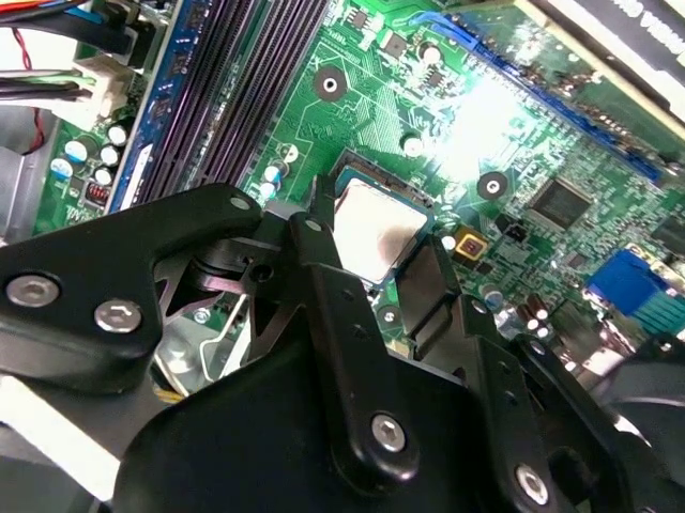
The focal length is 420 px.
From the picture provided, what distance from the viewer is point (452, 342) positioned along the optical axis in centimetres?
11.0

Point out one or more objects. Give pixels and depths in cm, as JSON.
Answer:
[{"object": "green motherboard", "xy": [503, 119], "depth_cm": 15.6}, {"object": "cpu", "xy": [377, 227], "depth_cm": 15.0}]

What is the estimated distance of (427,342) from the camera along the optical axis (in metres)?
0.12

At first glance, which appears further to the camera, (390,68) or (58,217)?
(58,217)

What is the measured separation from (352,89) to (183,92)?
0.06 m

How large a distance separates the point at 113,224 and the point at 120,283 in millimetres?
17

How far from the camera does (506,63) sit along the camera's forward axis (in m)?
0.14

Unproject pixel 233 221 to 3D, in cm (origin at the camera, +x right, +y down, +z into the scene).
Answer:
(-2.6, -0.8, 10.1)

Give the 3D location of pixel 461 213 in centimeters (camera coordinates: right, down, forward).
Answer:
(4.9, -1.7, 17.4)

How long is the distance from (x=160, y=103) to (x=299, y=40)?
5.0 cm

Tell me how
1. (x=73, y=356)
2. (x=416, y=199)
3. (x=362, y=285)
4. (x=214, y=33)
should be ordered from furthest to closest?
1. (x=416, y=199)
2. (x=214, y=33)
3. (x=362, y=285)
4. (x=73, y=356)

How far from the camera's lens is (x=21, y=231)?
179 mm

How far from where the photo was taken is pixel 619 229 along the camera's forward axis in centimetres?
17.7

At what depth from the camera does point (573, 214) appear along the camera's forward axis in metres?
0.17

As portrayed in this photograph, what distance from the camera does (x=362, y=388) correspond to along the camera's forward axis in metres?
0.07

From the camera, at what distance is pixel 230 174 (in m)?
0.16

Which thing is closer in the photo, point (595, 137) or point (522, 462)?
point (522, 462)

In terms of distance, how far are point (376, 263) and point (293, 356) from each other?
8.5cm
